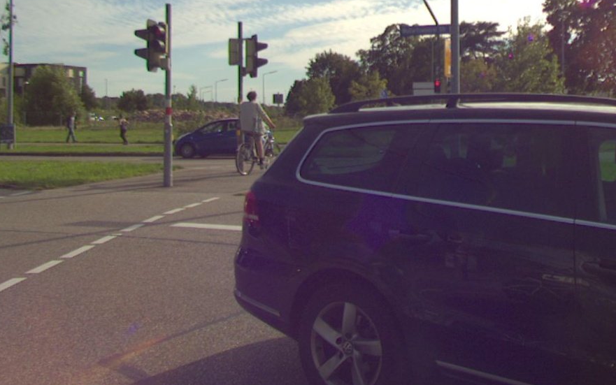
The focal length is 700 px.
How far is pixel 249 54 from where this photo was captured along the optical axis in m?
16.6

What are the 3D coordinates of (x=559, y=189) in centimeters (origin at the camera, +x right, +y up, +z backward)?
(150, 0, -401)

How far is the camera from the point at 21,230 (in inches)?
381

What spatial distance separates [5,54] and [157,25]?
26358 mm

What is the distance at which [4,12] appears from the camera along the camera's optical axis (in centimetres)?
3634

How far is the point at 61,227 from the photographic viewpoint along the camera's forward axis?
32.3 feet

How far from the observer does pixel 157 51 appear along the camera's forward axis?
13.7 m

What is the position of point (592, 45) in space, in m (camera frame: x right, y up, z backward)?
(29.96, 14.88, -68.99)

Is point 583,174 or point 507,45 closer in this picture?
point 583,174

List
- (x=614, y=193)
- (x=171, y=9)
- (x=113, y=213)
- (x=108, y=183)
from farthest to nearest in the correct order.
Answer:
(x=108, y=183) → (x=171, y=9) → (x=113, y=213) → (x=614, y=193)

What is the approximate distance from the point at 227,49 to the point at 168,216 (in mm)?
7304

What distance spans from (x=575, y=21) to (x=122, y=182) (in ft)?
217

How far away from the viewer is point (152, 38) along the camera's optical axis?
13.9 m

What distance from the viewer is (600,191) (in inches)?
148

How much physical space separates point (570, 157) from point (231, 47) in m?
14.7

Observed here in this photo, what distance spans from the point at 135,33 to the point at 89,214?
4484mm

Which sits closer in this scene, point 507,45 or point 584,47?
point 507,45

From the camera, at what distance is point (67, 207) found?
470 inches

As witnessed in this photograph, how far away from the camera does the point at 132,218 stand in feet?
34.2

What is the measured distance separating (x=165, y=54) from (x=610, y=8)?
6405 centimetres

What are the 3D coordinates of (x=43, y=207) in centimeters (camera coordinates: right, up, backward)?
(-413, -18, -1200)

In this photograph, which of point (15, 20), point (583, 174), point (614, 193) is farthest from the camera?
point (15, 20)

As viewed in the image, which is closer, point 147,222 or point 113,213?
point 147,222
